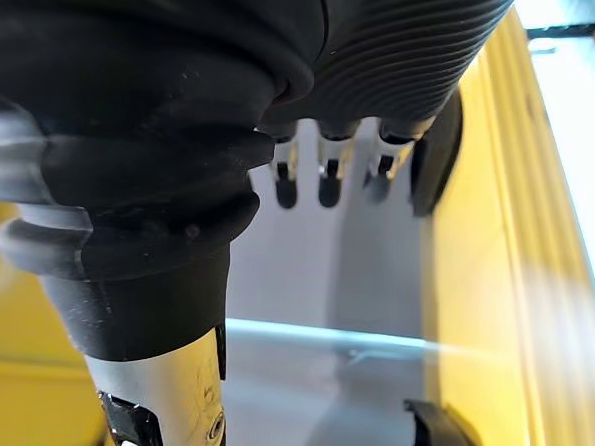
**Question:** I'd like to know the distance between the spot at pixel column 143, row 398 and the spot at pixel column 187, row 308.
1: 1.2 in
2: 1.9 in
3: 2.9 in
4: 0.8 in
**Answer:** 1

**Question:** Distance of the spot at pixel column 332, row 115 from the lens?
1: 4.1 in
2: 5.9 in
**Answer:** 1

**Question:** Could you estimate how far the spot at pixel column 125, row 367 is from the camera?
1: 2.0 in
2: 3.1 in
**Answer:** 2

